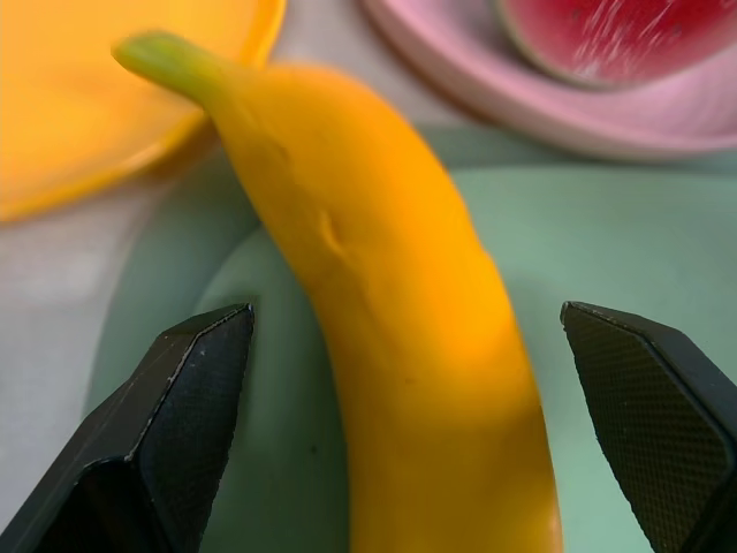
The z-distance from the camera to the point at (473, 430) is 8.0 centimeters.
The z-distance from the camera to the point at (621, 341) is 8.0 centimeters.
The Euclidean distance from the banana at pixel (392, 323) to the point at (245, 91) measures 6.1 centimeters.
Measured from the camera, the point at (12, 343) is 10.0 centimeters away.
